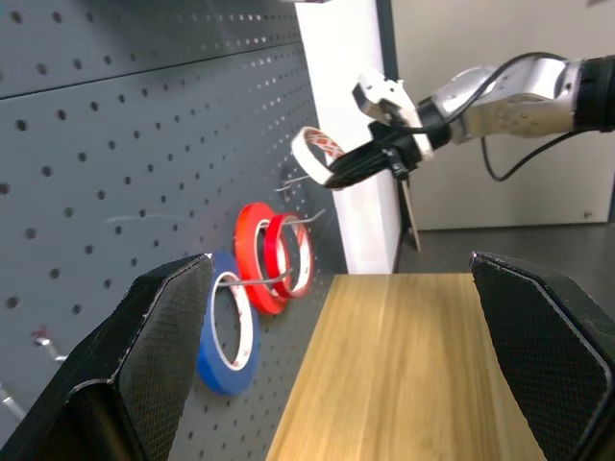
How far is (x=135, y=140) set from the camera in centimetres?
24.6

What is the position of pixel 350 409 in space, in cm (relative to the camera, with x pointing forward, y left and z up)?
(42.2, -4.8, -19.6)

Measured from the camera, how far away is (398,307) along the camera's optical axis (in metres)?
0.557

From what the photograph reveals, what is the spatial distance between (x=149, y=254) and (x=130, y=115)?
3.62 inches

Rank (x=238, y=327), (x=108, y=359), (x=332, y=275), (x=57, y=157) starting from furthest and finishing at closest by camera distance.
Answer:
1. (x=332, y=275)
2. (x=238, y=327)
3. (x=57, y=157)
4. (x=108, y=359)

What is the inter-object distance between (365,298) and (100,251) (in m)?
0.437

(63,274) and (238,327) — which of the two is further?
(238,327)

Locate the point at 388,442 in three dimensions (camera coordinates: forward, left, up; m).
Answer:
(0.381, -0.083, -0.211)

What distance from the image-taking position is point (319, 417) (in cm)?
42.0

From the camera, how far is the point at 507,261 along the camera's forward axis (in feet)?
0.295

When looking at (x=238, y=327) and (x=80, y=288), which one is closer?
(x=80, y=288)

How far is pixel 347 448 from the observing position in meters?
0.382

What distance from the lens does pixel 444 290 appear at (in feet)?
1.880

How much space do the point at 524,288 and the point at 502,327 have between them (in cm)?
1.5

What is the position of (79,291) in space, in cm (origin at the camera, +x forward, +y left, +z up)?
(20.2, 12.3, -3.1)

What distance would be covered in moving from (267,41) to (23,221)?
0.370 meters

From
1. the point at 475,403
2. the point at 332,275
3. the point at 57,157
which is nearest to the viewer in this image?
the point at 57,157

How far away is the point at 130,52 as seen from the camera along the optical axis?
0.812ft

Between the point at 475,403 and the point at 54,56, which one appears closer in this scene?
the point at 54,56

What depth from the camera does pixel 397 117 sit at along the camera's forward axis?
385 millimetres

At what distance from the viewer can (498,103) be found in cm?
37.6

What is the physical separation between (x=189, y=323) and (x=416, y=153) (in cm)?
36.0

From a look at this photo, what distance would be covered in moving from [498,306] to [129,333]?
8.1 centimetres
